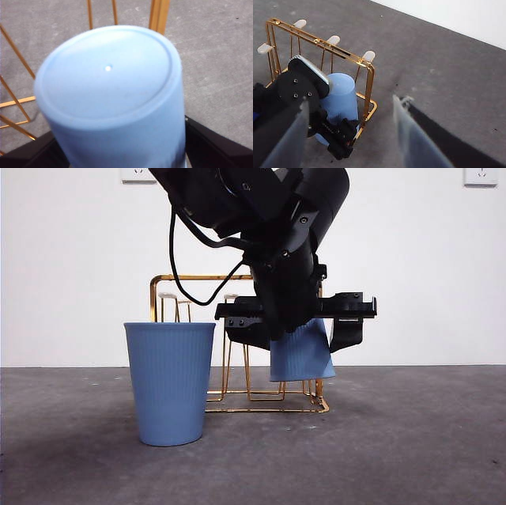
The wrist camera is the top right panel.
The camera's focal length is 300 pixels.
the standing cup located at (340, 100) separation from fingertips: 35cm.
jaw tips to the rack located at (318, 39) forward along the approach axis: 38cm.
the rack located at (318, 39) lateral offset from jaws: Left: 7cm.
